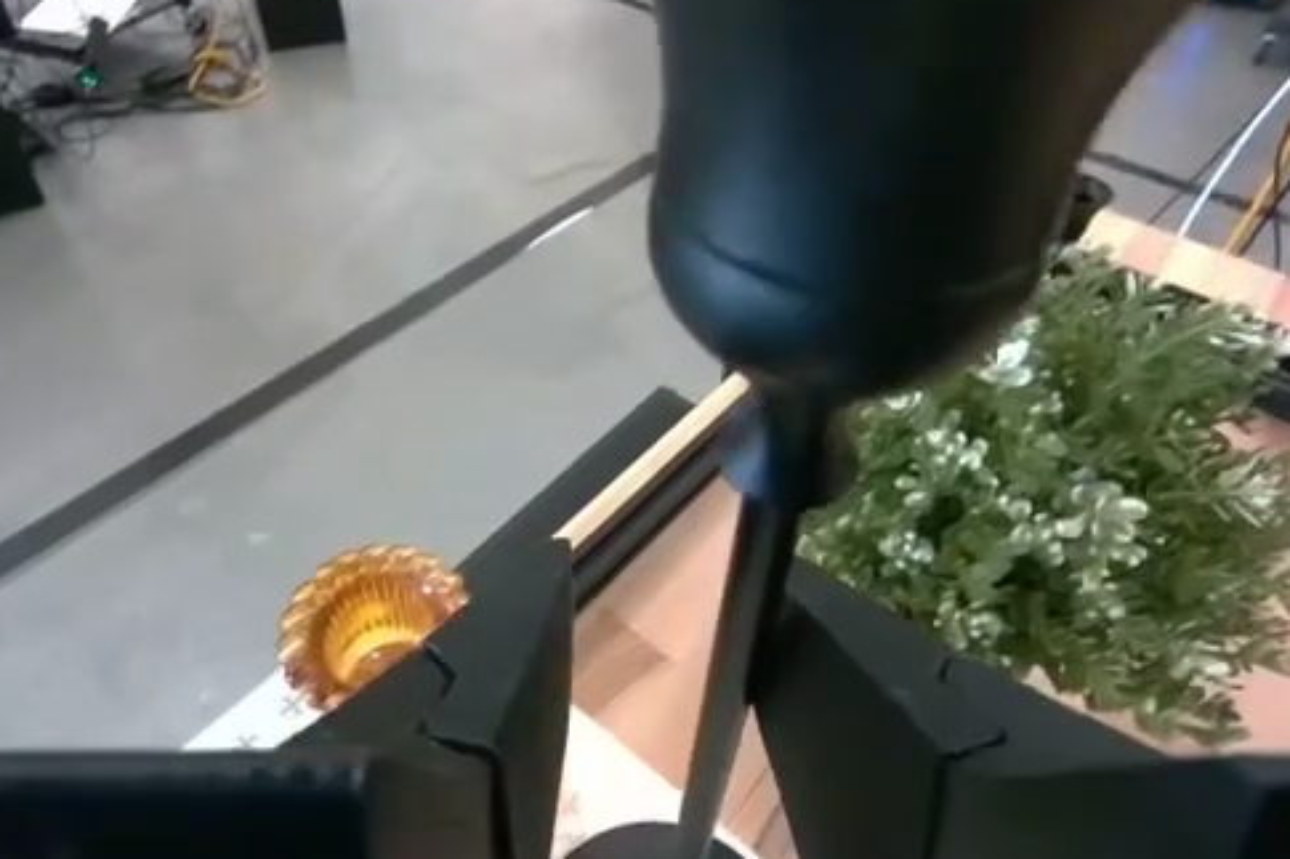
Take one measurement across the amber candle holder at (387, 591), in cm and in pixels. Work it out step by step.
True size ≈ 3.6 cm
Edge pixels: (282, 669), (436, 560)
Size in the image = √((436 − 282)² + (669 − 560)²) = 189 px
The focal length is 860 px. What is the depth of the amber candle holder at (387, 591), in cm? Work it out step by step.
Depth = focal length × true size / size in the image = 860 × 3.6 / 189 = 16.4 cm
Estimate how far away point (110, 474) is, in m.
1.57
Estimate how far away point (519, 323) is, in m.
1.90
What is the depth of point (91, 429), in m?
1.65
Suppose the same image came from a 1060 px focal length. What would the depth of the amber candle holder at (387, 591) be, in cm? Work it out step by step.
Depth = focal length × true size / size in the image = 1060 × 3.6 / 189 = 20.2 cm
